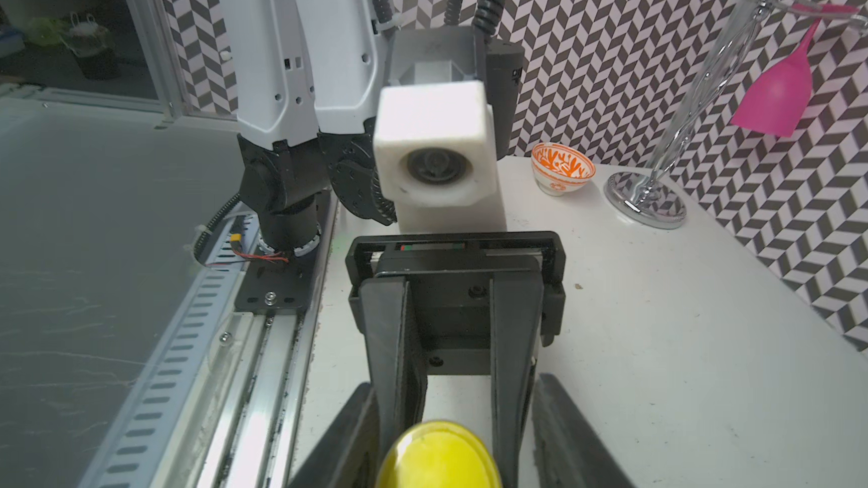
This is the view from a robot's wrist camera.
What's the planar correction from the current tool axis to the round yellow plastic lid, in centimeters? Use a full sentence.
You point straight at the round yellow plastic lid after moving 0.0 cm left and 0.2 cm down.
What distance separates the round yellow plastic lid from the camera, in centimeters? Use a full sentence.
The round yellow plastic lid appears at a camera distance of 8.3 cm.
